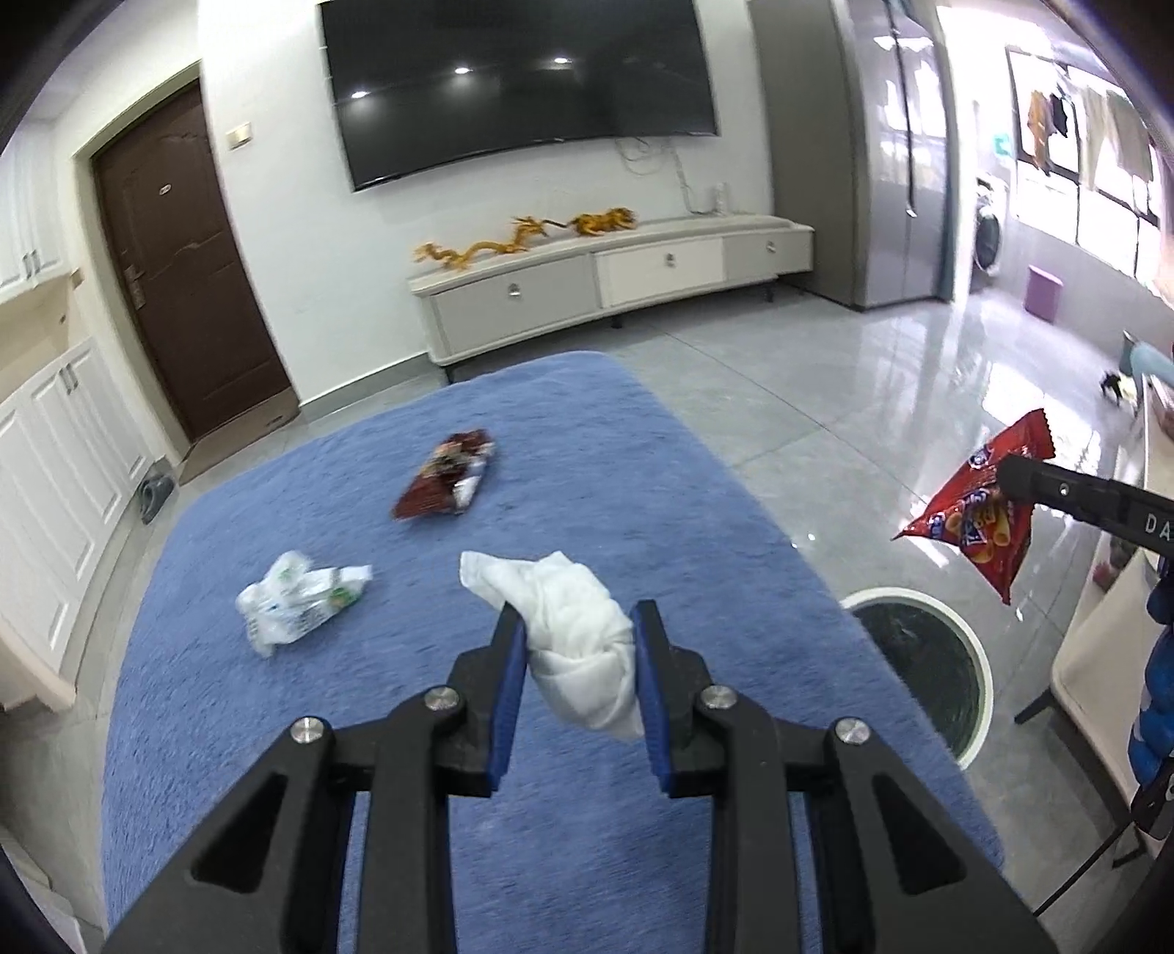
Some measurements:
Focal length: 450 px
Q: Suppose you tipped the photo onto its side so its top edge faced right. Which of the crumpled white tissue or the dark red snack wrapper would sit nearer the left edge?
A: the crumpled white tissue
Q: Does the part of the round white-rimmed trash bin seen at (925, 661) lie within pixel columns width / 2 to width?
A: yes
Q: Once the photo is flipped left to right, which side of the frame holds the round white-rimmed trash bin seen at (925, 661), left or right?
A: left
